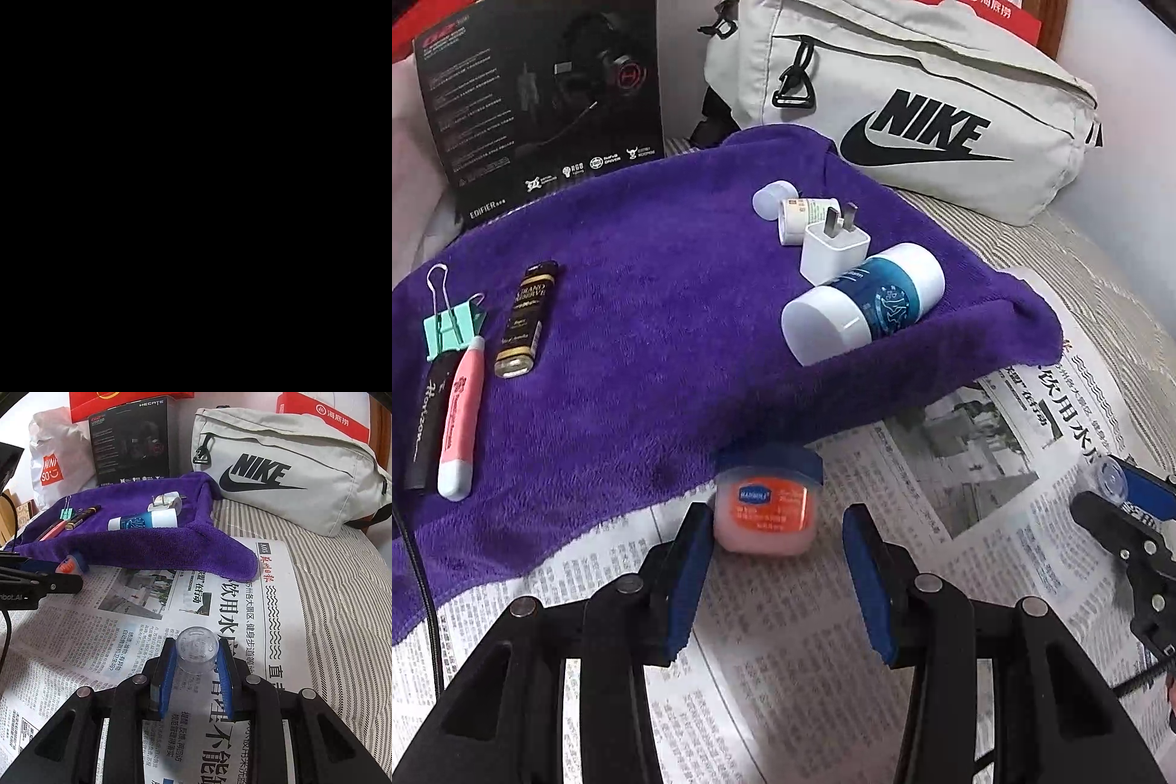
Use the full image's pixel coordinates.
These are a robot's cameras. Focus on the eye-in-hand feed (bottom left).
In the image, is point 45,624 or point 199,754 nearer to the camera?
point 199,754

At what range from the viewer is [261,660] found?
0.113m

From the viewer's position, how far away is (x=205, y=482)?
271mm

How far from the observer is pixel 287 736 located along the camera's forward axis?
0.250 feet

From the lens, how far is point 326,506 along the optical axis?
0.673ft

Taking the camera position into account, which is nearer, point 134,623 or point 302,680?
point 302,680

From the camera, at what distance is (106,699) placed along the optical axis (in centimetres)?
6.3

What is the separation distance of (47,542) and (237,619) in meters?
0.229

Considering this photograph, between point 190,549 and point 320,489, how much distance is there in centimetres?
21.4

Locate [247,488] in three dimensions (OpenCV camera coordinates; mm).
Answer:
(84, -163, 263)

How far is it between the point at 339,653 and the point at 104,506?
41.1 cm

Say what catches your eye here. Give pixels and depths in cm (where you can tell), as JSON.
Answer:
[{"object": "striped bedcover", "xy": [353, 609], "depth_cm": 14.3}, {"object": "small clear plastic cup", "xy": [198, 651]}]

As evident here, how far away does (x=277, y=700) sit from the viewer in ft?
0.190

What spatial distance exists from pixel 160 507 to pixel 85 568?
114mm

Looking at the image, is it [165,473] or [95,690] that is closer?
[95,690]

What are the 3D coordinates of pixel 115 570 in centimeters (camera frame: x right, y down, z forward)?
(-8.5, -1.9, 18.2)

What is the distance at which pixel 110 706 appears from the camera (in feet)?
0.194

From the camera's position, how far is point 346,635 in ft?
0.405
